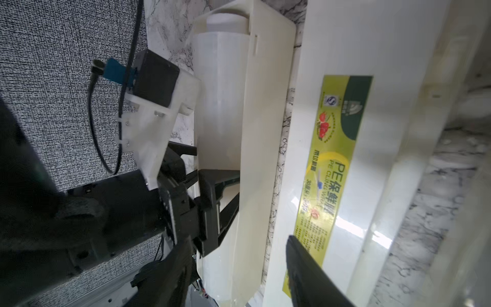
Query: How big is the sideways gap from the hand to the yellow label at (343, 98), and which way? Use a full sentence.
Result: The off-center distance of the yellow label at (343, 98) from the gripper centerline is 2.9in right.
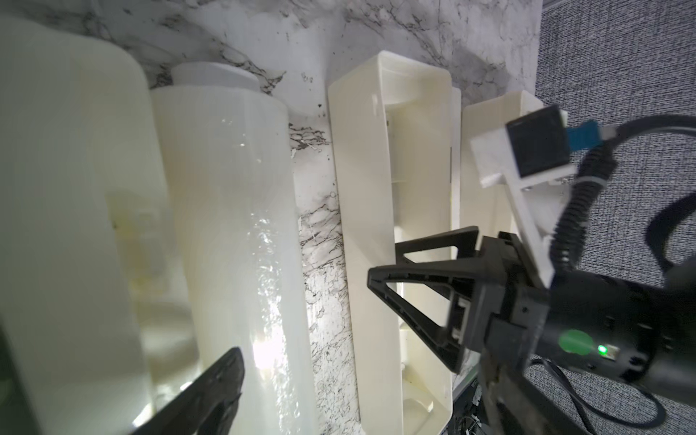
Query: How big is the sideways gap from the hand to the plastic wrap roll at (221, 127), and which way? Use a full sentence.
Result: The off-center distance of the plastic wrap roll at (221, 127) from the gripper centerline is 2.3in left.
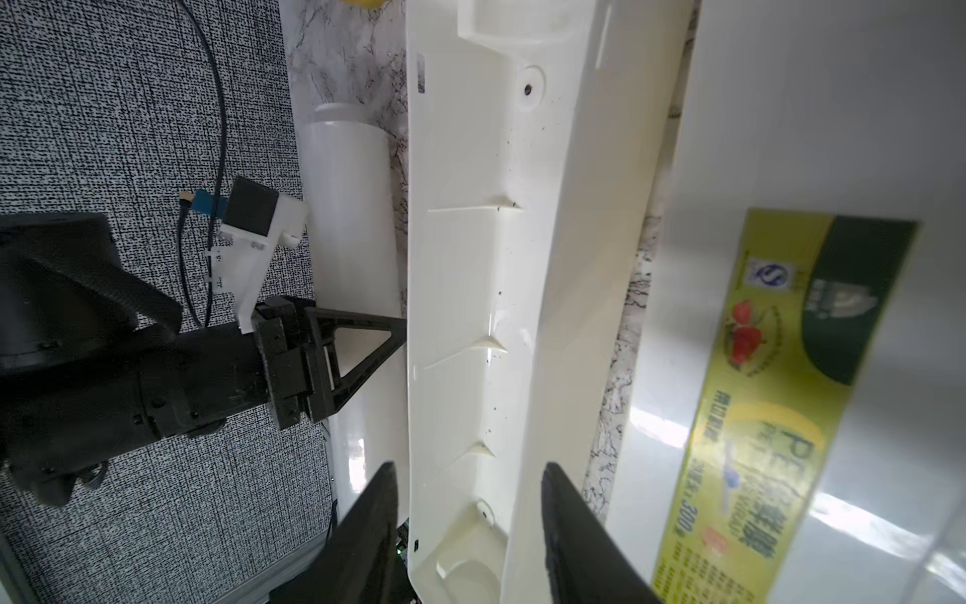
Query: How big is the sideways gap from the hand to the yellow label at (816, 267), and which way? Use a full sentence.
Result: The off-center distance of the yellow label at (816, 267) from the gripper centerline is 3.4in right.
